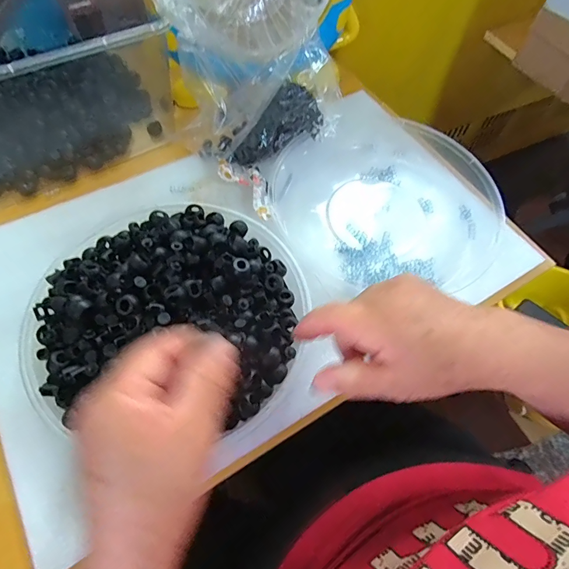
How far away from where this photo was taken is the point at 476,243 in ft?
1.35

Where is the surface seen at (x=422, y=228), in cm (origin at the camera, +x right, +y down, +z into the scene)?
(14.9, -6.1, 41.4)

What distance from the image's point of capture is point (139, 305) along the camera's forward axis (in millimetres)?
294

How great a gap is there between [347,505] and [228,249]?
223mm

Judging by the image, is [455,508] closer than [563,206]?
Yes

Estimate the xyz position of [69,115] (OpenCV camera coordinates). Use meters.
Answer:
(-0.271, -0.214, 0.483)

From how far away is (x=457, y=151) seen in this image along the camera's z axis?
433 mm

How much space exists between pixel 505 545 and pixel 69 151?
0.54 m

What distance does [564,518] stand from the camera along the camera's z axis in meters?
0.19

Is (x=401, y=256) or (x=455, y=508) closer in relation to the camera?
(x=455, y=508)

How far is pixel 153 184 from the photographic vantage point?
439mm

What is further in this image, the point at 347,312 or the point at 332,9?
the point at 332,9

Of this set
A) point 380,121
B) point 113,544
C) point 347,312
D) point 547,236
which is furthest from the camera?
point 547,236

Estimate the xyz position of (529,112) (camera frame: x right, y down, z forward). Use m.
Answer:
(0.659, -0.462, 1.028)

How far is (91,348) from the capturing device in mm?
284

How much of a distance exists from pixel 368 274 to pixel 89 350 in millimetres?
256

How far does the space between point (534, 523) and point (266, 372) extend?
184 millimetres

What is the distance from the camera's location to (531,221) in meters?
1.22

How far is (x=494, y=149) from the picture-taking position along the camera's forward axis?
1227mm

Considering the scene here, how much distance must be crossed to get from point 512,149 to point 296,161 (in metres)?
1.05

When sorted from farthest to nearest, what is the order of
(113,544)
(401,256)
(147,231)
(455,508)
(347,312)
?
(401,256) > (147,231) > (455,508) > (347,312) > (113,544)

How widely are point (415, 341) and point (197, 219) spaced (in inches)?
8.74

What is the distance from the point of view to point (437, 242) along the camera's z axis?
407 mm
